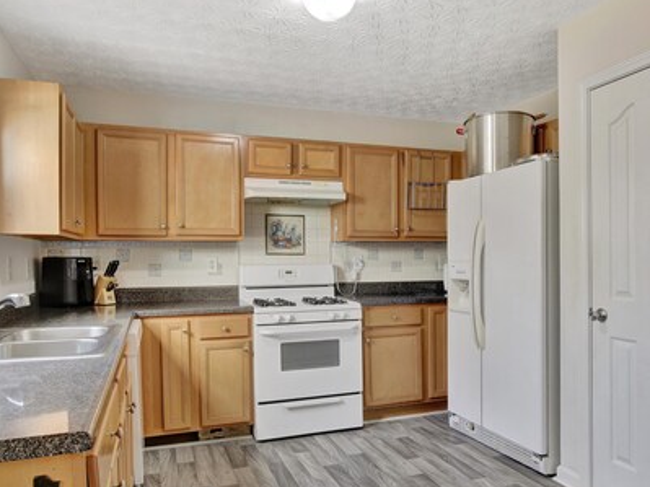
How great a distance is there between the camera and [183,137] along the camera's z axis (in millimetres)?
3519

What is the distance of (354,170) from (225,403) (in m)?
1.96

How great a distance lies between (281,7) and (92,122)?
1.82 meters

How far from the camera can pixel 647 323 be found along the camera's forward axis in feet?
6.96

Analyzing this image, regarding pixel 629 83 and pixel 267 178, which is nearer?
pixel 629 83

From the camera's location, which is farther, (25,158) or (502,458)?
(502,458)

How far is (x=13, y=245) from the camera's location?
2.86 metres

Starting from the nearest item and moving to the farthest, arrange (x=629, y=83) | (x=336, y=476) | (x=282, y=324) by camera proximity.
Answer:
1. (x=629, y=83)
2. (x=336, y=476)
3. (x=282, y=324)

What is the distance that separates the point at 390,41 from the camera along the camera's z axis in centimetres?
277

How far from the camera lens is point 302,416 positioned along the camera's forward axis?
11.0ft

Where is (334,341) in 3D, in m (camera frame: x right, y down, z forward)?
(0.07, 0.68, 3.45)

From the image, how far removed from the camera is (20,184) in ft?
8.01

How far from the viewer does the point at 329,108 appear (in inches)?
159

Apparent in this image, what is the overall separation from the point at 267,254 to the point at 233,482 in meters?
1.75

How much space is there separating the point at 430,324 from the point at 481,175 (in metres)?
1.25

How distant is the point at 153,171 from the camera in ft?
11.4

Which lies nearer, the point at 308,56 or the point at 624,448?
the point at 624,448

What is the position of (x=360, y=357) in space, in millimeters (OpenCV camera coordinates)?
(255, 809, 3499)

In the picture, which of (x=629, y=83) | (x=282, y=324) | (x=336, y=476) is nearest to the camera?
(x=629, y=83)

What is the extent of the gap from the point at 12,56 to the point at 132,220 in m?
1.15

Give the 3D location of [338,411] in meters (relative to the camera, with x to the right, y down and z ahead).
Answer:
(0.09, 1.16, 3.42)

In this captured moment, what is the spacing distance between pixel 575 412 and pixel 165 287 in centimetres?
280

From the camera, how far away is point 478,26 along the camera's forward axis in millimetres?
2588
